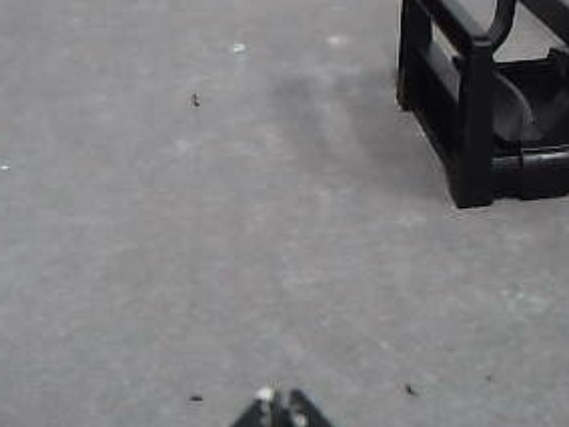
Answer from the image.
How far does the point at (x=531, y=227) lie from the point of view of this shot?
38.9 cm.

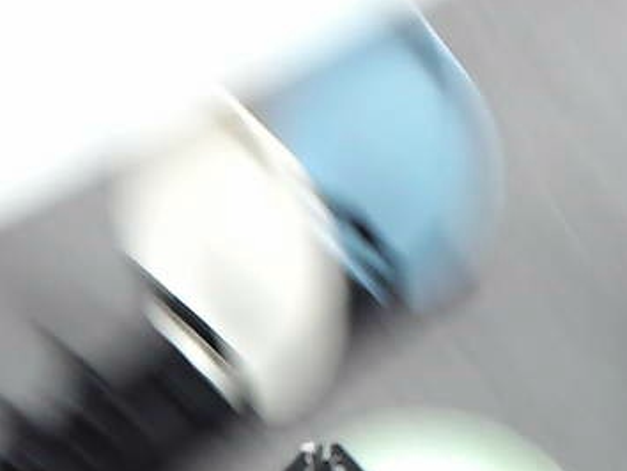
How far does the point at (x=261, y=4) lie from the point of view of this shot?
90.0 cm.

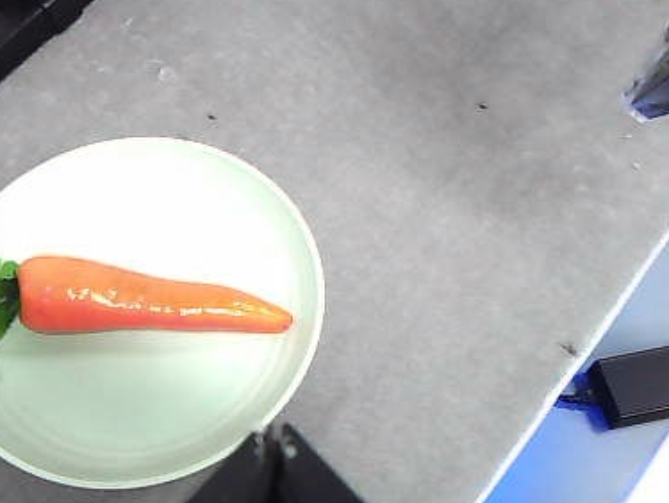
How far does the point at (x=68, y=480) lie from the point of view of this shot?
36.5 cm.

